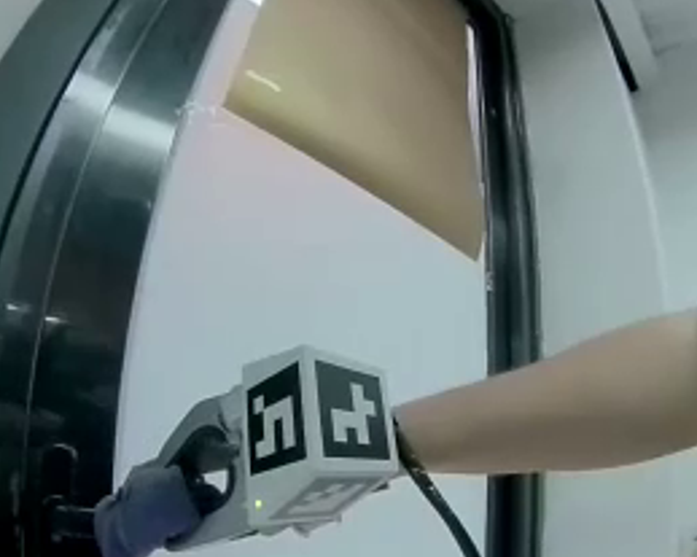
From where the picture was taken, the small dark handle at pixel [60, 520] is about 0.264 meters away.
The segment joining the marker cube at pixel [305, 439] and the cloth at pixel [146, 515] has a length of 0.144 meters.
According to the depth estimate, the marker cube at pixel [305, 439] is 0.173 meters from the camera.
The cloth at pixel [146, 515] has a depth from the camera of 0.221 meters.
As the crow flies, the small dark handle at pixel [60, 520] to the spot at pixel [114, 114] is 0.389 meters.
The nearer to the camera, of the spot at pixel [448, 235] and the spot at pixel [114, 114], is the spot at pixel [114, 114].
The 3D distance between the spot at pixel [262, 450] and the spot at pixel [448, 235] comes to 0.652 meters.
